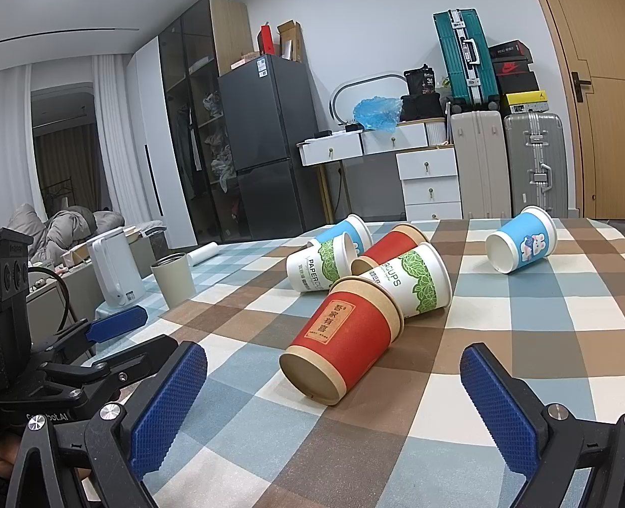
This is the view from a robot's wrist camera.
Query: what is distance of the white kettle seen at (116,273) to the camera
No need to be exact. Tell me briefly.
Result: 83 centimeters from the camera.
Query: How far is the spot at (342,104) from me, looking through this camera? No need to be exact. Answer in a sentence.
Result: That's 238 centimeters.
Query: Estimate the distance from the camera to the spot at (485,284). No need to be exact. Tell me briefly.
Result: Roughly 34 centimeters from the viewpoint.
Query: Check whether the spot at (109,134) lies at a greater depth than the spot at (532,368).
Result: Yep.
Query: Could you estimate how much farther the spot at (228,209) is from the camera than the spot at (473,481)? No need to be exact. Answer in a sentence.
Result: I'd say 323 centimeters.
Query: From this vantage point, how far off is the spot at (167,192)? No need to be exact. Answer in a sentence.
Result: That's 372 centimeters.
